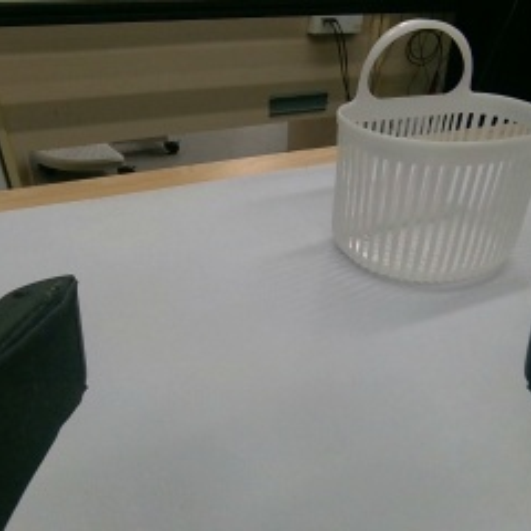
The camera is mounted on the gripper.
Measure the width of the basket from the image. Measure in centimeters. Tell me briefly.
roughly 12.0 cm
